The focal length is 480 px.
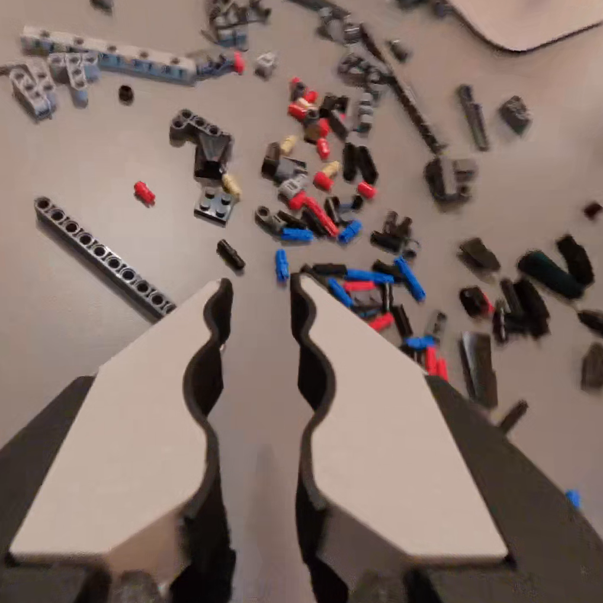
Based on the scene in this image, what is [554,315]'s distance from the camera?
0.27 meters

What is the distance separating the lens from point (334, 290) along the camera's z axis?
0.23 m

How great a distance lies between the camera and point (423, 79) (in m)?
0.33

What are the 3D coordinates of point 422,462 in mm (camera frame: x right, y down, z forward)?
(19, 26, 77)

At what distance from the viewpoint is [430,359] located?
0.742 feet

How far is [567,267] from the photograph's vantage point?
0.947 feet

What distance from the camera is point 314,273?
228 mm

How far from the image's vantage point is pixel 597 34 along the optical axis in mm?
420

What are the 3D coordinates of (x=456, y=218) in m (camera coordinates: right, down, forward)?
(0.085, -0.045, 0.279)

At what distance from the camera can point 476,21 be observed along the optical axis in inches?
14.55

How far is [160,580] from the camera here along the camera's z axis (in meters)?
0.07

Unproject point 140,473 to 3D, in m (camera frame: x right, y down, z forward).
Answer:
(-0.025, 0.027, 0.070)

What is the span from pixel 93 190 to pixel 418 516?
20.3cm
